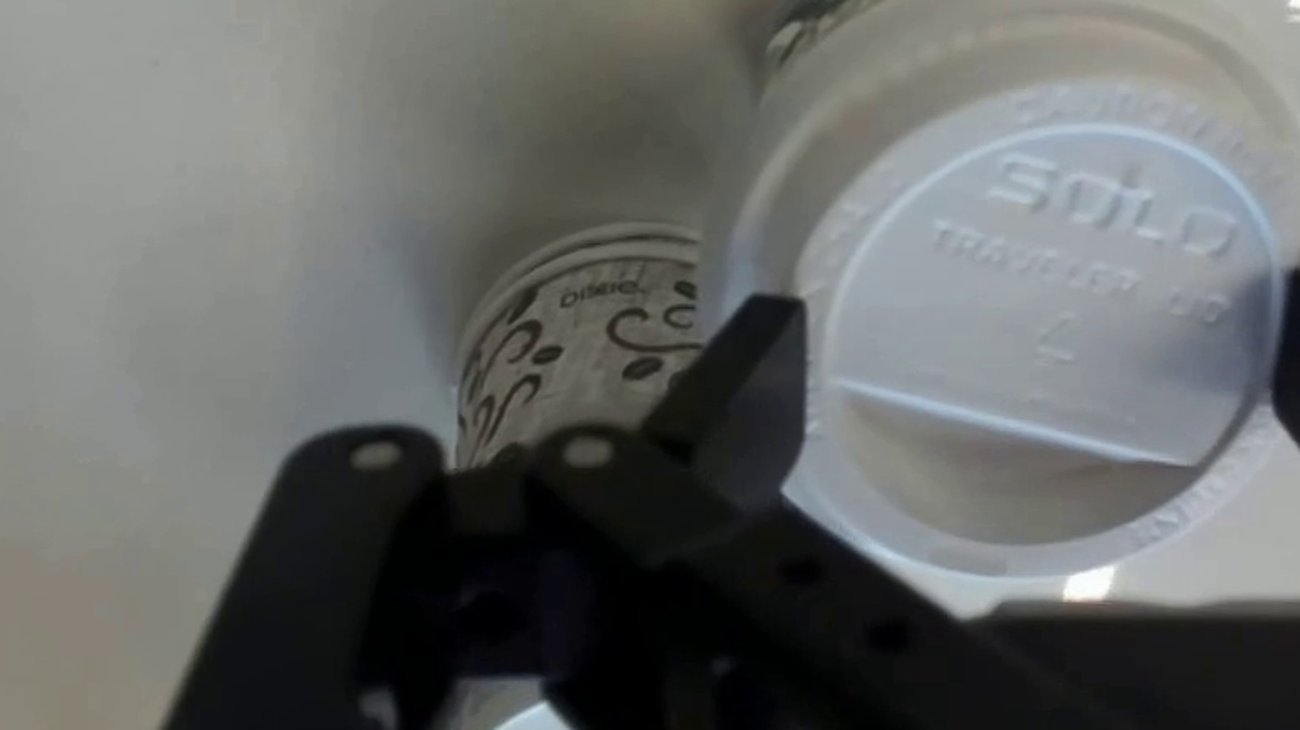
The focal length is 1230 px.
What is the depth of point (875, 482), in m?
0.163
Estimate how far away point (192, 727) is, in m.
0.082
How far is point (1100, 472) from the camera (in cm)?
17.2
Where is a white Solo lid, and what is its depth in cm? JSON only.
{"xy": [1028, 188], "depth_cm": 15.2}
